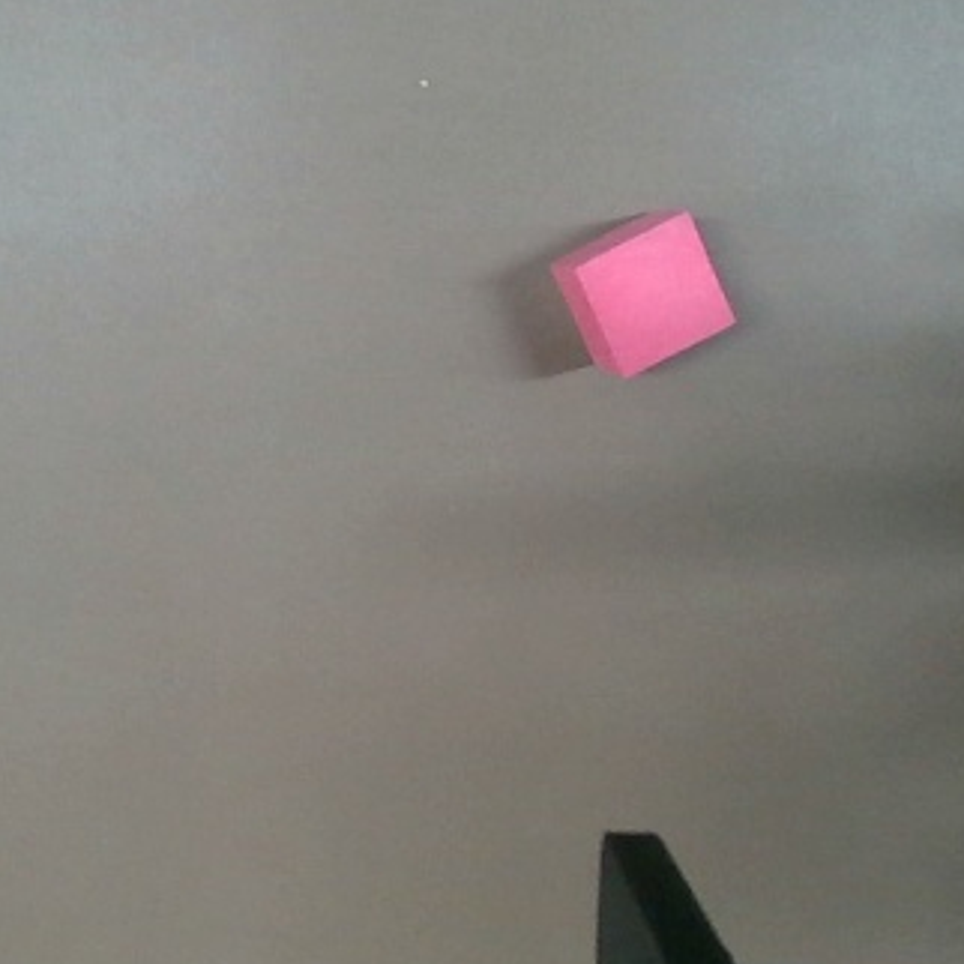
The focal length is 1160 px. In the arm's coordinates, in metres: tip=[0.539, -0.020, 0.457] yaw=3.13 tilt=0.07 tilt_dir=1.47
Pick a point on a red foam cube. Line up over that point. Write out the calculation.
Red foam cube: pixel (645, 297)
Going straight down, the gripper lands at: (318, 438)
Gap right in the picture ≈ 0.156 m
Gap up in the picture ≈ 0.072 m
Picture right, in the arm's axes = (cos(yaw), sin(yaw)) = (cos(3.13), sin(3.13)) = (-1.000, 0.012)
Picture up, in the arm's axes = (-sin(yaw), cos(yaw)) = (-0.012, -1.000)
Move = gap right × picture right + gap up × picture up = 0.156 × (-1.000, 0.012) + 0.072 × (-0.012, -1.000) = (-0.157, -0.070) m
Target = tip + move = (0.539, -0.020) + (-0.157, -0.070) = (0.382, -0.090) m
Length of the move = √((-0.157)² + (-0.070)²) = 0.172 m
Lined up before moving (within 0.02 m)? 0.172 ≥ 0.02, so no
